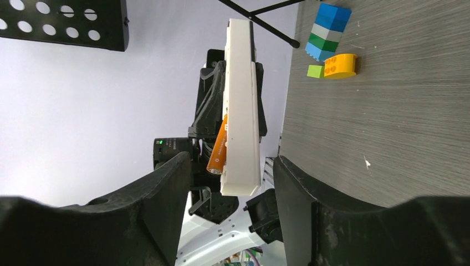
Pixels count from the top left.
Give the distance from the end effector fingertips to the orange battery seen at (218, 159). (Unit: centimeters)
1.0 cm
